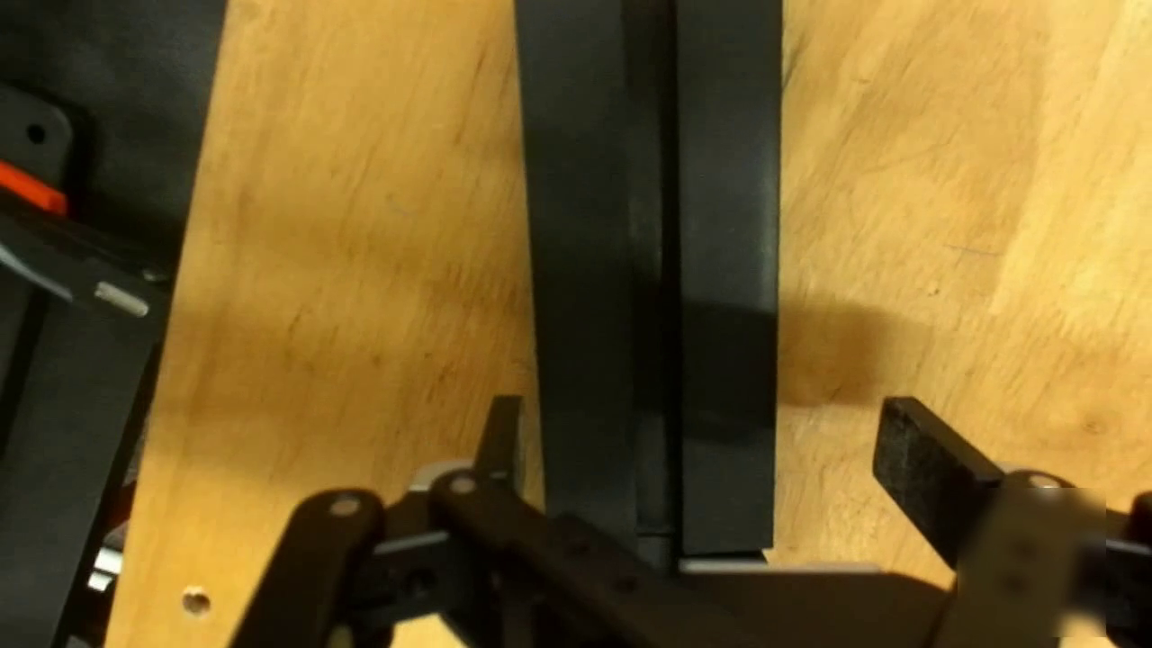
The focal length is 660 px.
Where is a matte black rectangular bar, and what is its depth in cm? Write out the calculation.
Position in the image: (725, 28)
Edges: (681, 277), (777, 277)
Size in pixels = 777 - 681 = 96 px
Actual size ≈ 2.4 cm
Distance from the camera = focal length × actual size / size in pixels = 660 × 2.4 / 96 = 16.5 cm
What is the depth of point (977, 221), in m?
0.18
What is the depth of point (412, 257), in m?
0.18
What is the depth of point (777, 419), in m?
0.19
